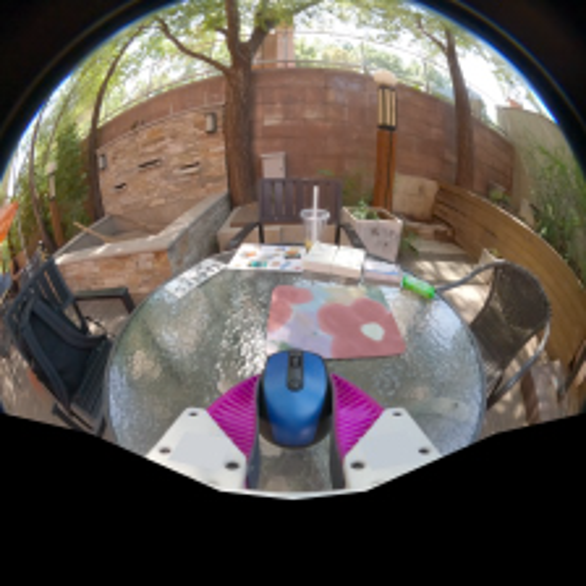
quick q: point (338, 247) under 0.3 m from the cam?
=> no
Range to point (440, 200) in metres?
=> roughly 2.87 m
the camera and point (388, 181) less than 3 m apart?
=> yes
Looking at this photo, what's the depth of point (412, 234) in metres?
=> roughly 2.79 m
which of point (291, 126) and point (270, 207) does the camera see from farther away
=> point (291, 126)
